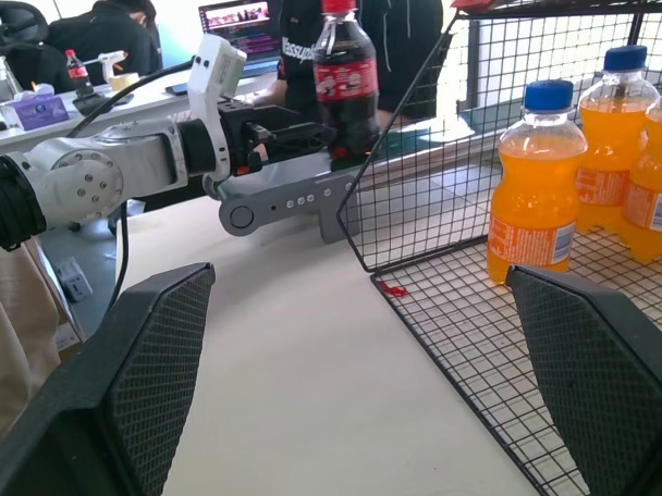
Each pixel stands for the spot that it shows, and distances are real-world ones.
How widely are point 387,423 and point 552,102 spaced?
0.232 metres

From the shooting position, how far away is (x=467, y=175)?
503 millimetres

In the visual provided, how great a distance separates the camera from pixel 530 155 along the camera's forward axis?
0.296 meters

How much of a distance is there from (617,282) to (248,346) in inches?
11.54

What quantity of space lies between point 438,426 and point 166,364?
0.222m

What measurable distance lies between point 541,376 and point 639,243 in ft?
1.135

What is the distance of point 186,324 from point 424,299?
29.4 cm

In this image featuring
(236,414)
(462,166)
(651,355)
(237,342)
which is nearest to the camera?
(651,355)

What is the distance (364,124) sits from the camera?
455mm

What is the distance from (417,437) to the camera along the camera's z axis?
251mm

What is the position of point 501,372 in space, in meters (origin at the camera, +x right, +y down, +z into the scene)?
(0.111, 0.081, 0.281)

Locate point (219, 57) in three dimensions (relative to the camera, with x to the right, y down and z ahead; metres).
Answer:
(-0.091, -0.156, 0.349)

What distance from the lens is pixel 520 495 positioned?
0.214m

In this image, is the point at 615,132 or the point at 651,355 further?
the point at 615,132

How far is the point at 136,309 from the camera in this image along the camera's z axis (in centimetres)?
7.0

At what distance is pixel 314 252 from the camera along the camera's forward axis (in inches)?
17.57

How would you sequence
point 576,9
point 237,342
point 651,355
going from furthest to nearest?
point 237,342 → point 576,9 → point 651,355

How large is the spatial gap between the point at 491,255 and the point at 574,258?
0.083 meters

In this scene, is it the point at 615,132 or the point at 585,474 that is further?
the point at 615,132

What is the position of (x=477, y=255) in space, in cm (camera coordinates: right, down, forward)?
(13.6, 0.7, 40.4)

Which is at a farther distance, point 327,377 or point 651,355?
point 327,377

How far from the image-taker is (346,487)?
23.1 cm

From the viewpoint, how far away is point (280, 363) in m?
0.317
